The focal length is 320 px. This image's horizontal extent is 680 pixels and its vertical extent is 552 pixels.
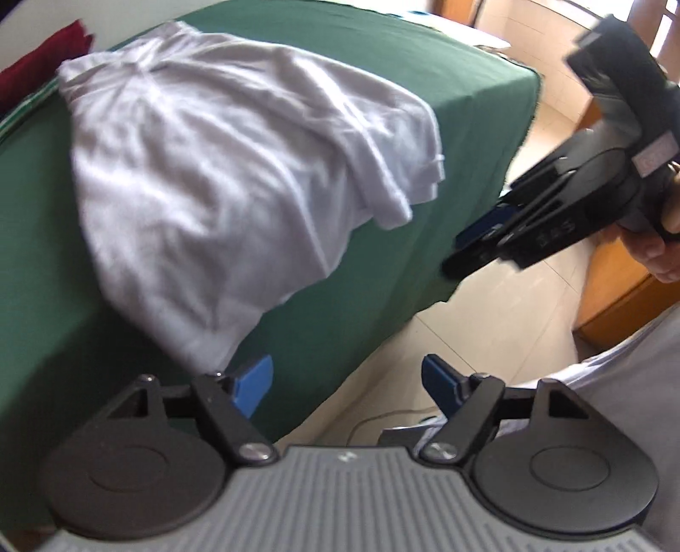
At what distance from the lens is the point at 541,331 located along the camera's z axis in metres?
1.024

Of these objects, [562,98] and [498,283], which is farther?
[562,98]

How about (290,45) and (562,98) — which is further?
(562,98)

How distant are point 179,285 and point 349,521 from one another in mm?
140

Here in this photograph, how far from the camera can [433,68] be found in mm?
283

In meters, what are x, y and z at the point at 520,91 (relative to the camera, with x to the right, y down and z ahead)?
(0.240, -0.266, 0.336)

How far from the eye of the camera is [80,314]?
0.116 m

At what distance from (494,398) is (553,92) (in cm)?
291.7

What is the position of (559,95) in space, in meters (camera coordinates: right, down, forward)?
(1.741, -1.535, 1.844)

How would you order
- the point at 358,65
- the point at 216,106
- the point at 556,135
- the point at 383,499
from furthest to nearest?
1. the point at 556,135
2. the point at 358,65
3. the point at 216,106
4. the point at 383,499

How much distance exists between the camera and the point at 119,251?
0.421 ft

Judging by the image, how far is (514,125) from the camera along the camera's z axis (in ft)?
1.244

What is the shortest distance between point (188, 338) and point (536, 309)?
123.9 centimetres

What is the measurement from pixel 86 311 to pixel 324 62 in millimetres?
277

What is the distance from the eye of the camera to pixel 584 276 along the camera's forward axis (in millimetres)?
1193

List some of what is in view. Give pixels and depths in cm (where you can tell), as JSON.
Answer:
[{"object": "crumpled white garment", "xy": [221, 170], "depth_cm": 16.1}, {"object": "dark red cloth", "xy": [43, 55]}, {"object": "green-covered table", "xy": [418, 63], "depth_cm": 28.6}, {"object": "tiled floor", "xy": [489, 323], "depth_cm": 103.0}]

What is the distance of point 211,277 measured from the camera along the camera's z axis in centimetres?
15.4

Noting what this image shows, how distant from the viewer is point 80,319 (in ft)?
0.376
